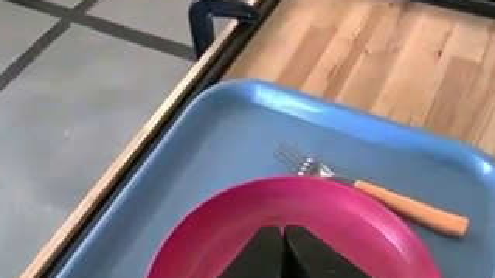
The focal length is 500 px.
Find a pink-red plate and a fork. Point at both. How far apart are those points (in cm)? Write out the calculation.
Pink-red plate: at (317, 204), depth ≈ 48.4 cm
Fork: at (444, 221), depth ≈ 46.6 cm
Difference across the image ≈ 11.7 cm
Depth difference = 48.4 - 46.6 = 1.8 cm
Total distance = sqrt(difference across the image^2 + depth difference^2) = sqrt(11.7^2 + 1.8^2) = 11.8 cm
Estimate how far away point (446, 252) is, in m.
0.463
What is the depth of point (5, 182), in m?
1.657
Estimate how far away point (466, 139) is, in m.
0.543
